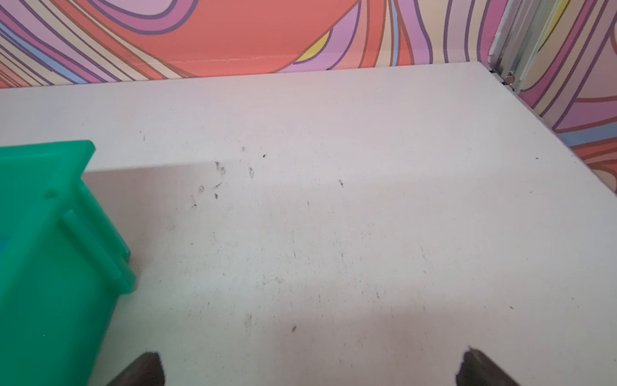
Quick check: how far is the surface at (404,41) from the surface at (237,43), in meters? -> 0.209 meters.
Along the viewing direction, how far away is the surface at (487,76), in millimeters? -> 353 millimeters.
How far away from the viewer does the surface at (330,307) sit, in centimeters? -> 17.9 centimeters.
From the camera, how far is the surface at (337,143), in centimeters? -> 28.1 centimeters.
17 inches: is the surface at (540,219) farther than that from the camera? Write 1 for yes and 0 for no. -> 0
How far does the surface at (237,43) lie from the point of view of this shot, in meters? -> 0.381 meters.
